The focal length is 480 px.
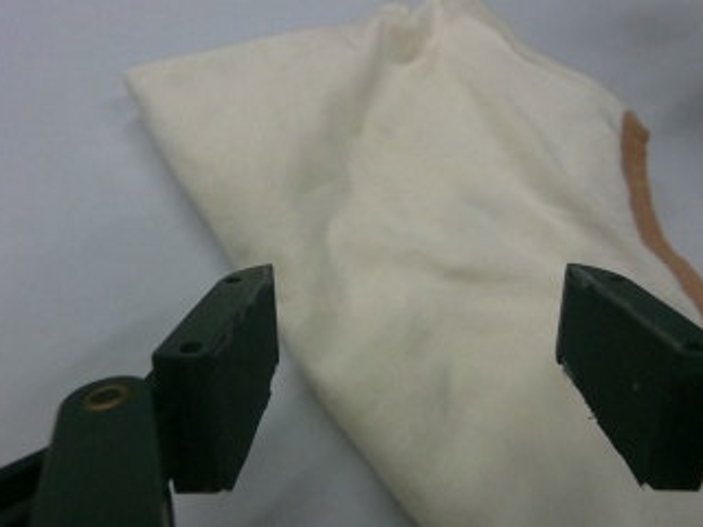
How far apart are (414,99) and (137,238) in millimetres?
112

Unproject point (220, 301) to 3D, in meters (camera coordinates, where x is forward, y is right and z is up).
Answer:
(0.079, -0.021, -0.006)

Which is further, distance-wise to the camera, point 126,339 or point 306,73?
point 306,73

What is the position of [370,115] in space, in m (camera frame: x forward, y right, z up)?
(0.173, 0.007, 0.054)

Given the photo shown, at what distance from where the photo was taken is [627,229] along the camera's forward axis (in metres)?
0.16

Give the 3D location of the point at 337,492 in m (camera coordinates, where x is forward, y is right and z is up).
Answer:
(0.115, -0.003, -0.056)

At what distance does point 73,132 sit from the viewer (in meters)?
0.16

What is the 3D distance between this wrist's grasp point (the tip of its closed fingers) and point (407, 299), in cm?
3.2

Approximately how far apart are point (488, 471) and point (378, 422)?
3.1cm

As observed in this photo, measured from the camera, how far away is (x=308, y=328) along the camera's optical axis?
132 millimetres

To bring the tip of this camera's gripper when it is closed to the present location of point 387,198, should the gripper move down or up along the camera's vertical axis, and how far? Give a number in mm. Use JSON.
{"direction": "up", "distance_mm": 28}

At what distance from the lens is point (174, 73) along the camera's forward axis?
157 millimetres

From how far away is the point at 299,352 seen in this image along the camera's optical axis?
0.13m

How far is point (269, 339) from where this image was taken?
0.281 feet

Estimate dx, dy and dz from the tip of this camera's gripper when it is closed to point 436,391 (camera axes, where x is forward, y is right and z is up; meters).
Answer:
(0.019, 0.006, -0.029)

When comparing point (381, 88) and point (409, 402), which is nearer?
point (409, 402)

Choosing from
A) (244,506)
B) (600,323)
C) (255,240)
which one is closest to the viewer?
(600,323)

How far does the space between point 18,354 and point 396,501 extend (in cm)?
10.0

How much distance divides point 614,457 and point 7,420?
0.15m

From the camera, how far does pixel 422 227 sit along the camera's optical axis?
156 mm

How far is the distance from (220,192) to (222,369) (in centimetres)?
8.7

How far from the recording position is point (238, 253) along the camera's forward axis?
137 mm

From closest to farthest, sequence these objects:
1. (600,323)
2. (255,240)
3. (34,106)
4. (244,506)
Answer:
(600,323) → (244,506) → (255,240) → (34,106)

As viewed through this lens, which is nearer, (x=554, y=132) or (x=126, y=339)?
(x=126, y=339)

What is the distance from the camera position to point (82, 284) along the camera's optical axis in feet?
0.44

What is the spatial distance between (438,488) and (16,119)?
17.0cm

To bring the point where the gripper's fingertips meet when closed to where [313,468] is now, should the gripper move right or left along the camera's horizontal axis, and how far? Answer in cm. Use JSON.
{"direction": "left", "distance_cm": 2.7}
